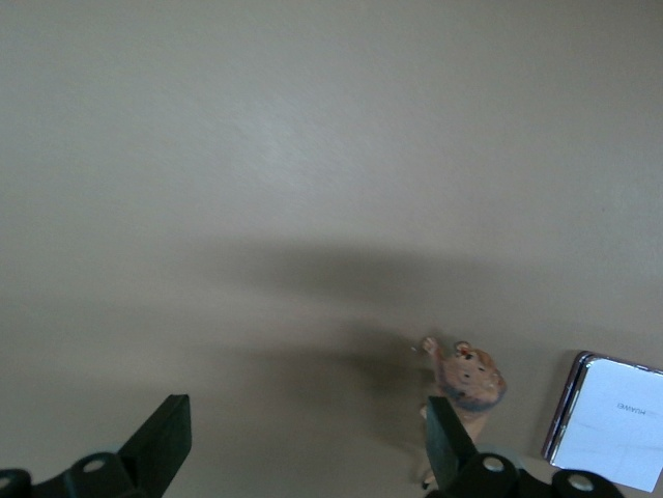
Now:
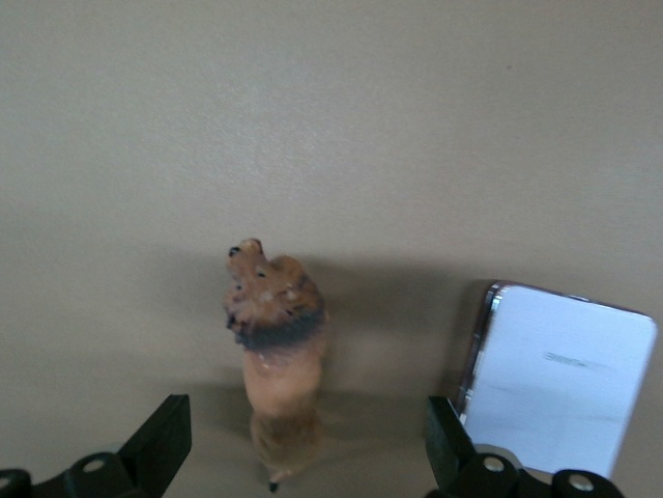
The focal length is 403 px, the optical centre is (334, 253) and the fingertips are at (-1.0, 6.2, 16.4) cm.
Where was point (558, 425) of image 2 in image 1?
[624, 451]
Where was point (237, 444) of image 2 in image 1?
[397, 455]
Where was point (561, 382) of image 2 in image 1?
[628, 423]
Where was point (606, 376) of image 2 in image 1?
[658, 420]
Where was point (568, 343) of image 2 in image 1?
[635, 398]
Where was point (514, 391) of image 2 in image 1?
[594, 427]
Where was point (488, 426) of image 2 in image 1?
[575, 450]
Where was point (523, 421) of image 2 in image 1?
[600, 448]
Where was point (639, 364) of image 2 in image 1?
out of view
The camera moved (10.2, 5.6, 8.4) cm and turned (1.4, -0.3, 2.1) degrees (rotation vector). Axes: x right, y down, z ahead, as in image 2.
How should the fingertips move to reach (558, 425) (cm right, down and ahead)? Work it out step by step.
In image 1: (624, 451)
Lens distortion: small
Without the rotation = (624, 451) rotated by (-1.4, 0.3, -2.1) degrees = (638, 453)
Disparity in x = 638 - 558 = 80 px
Pixels from centre = 638 - 334 = 304 px
Depth = (focal length · move right - pixels from centre · move ahead) / disparity = (403 · 10.2 - 304 · 8.4) / 80 = (4110.6 - 2553.6) / 80 = 1557 / 80 = 19.5 cm
Right of the camera ≈ 11.0 cm
Down from the camera ≈ 8.4 cm
Offset = (right, down, depth) - fingertips = (11.0, 8.4, 19.5) - (-1.0, 6.2, 16.4) = (12.0, 2.2, 3.1) cm
Would the fingertips close on that exact spot? no
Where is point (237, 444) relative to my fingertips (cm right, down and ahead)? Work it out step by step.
In image 1: (397, 455)
Lens distortion: small
Without the rotation = (397, 455) rotated by (-1.4, 0.3, -2.1) degrees = (408, 465)
Disparity in x = 408 - 237 = 171 px
Pixels from centre = 408 - 334 = 74 px
Depth = (focal length · move right - pixels from centre · move ahead) / disparity = (403 · 10.2 - 74 · 8.4) / 171 = (4110.6 - 621.6) / 171 = 3489 / 171 = 20.4 cm
Right of the camera ≈ -5.0 cm
Down from the camera ≈ 9.8 cm
Offset = (right, down, depth) - fingertips = (-5.0, 9.8, 20.4) - (-1.0, 6.2, 16.4) = (-4.0, 3.6, 4.0) cm
Would the fingertips close on that exact spot? no
